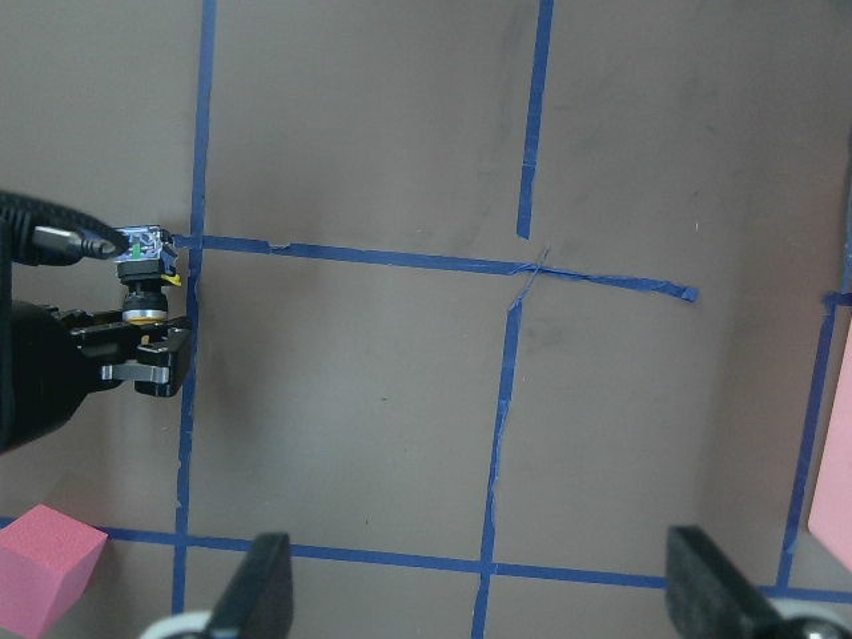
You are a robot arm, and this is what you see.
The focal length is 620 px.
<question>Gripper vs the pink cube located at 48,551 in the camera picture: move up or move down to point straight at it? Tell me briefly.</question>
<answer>The gripper should go down.</answer>
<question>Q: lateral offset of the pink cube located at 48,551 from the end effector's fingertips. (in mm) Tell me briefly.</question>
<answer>I'd say 289 millimeters left.</answer>
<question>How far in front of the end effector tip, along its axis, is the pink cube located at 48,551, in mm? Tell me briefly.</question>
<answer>About 267 millimeters, forward only.</answer>
